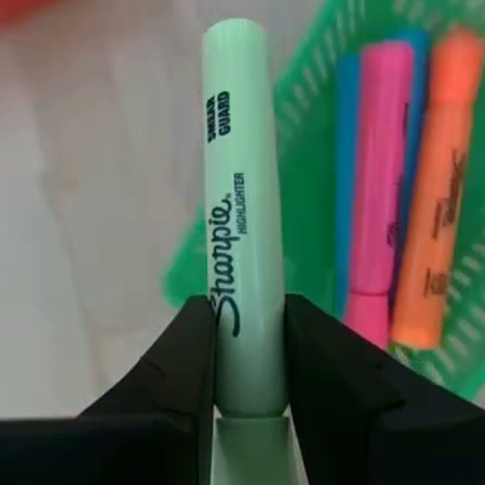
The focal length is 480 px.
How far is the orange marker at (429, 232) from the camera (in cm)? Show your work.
Physical size ≈ 12.3 cm
Endpoints: (412, 346), (462, 29)
Size in the image = √((462 - 412)² + (346 - 29)²) = 321 px
Depth = focal length · physical size / size in the image = 480 · 12.3 / 321 = 18.4 cm
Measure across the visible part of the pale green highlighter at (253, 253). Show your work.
Physical size ≈ 1.5 cm
Endpoints: (207, 255), (281, 253)
Size in the image = √((281 - 207)² + (255 - 253)²) = 74 px
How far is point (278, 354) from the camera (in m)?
0.09
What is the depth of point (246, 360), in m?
0.09
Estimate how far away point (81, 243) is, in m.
0.24
